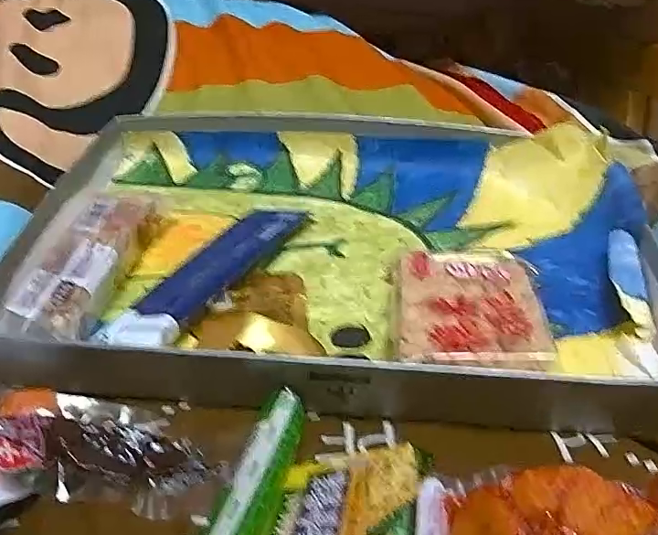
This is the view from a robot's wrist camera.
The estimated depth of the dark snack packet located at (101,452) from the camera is 9.2 inches.
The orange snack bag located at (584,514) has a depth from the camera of 7.8 inches.
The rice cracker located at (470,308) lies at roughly 12.6 inches from the camera.
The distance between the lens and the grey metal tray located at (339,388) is 10.9 inches.
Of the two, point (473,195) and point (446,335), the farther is point (473,195).
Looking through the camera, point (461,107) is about 22.1 inches away.
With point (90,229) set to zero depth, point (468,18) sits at 17.5 inches.
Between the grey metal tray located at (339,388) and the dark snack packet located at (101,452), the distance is 3.9 inches.
